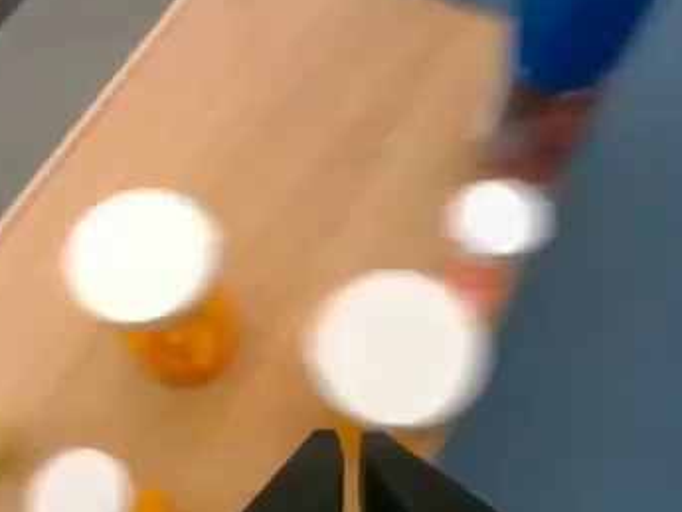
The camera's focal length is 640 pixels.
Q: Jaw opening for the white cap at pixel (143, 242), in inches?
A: The white cap at pixel (143, 242): about 2in.
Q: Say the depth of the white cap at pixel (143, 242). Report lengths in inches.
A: The depth is 7in.
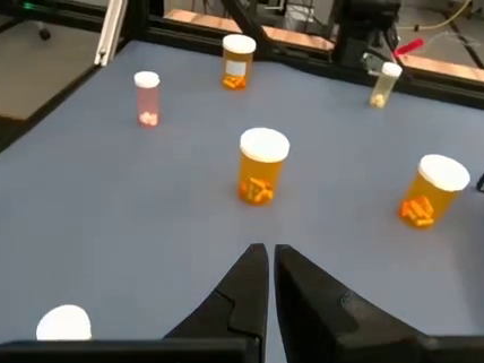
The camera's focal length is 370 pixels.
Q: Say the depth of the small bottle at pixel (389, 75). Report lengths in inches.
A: The depth is 20in.
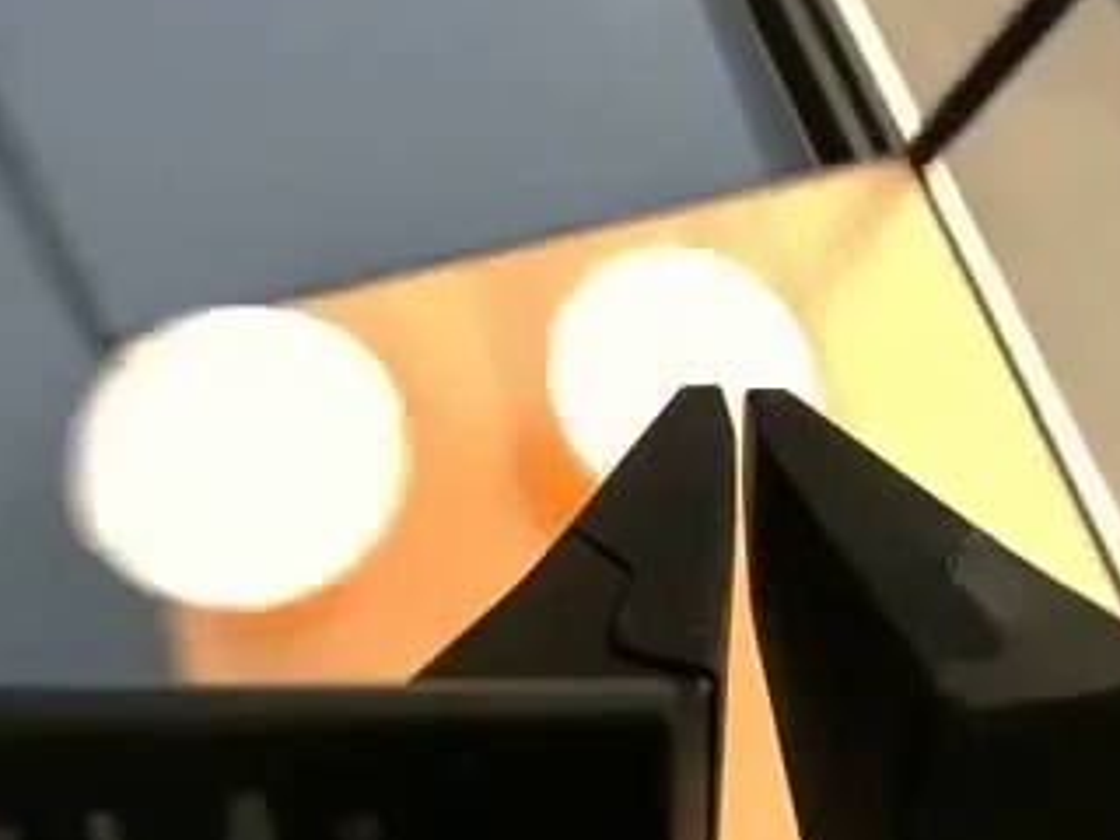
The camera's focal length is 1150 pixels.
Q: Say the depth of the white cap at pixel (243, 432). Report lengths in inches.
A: The depth is 7in.
